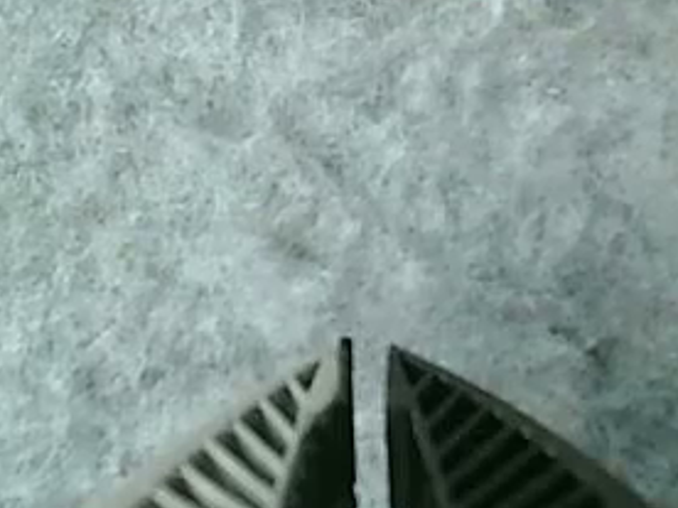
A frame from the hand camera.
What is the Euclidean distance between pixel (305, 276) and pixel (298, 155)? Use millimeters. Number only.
21
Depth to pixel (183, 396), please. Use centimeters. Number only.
19.2
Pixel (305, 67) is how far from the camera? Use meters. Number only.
0.189
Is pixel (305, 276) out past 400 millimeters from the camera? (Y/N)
N
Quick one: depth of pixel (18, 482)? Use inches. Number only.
8.0
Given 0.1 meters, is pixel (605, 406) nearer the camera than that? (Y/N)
N
